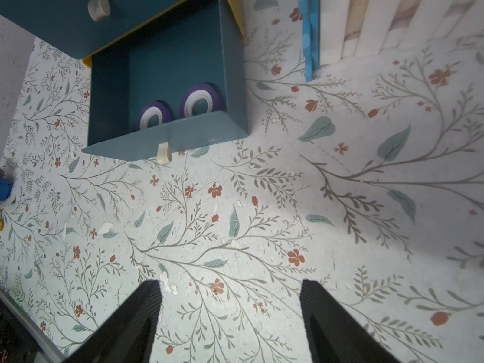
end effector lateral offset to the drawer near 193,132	Left 0.04 meters.
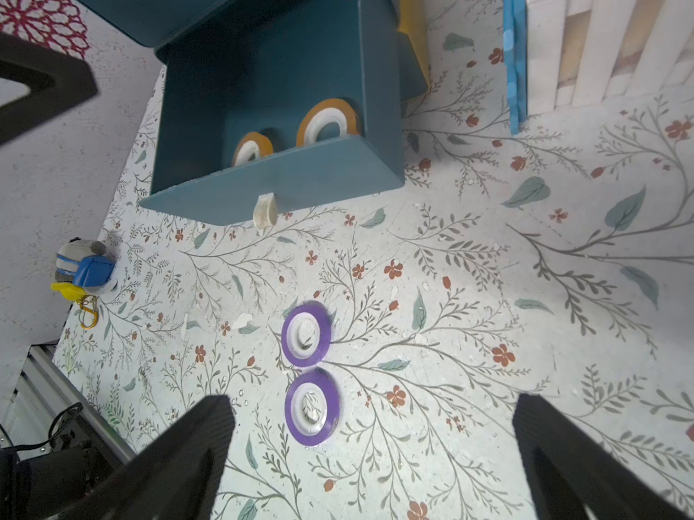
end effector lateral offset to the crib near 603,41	Right 0.14 meters.
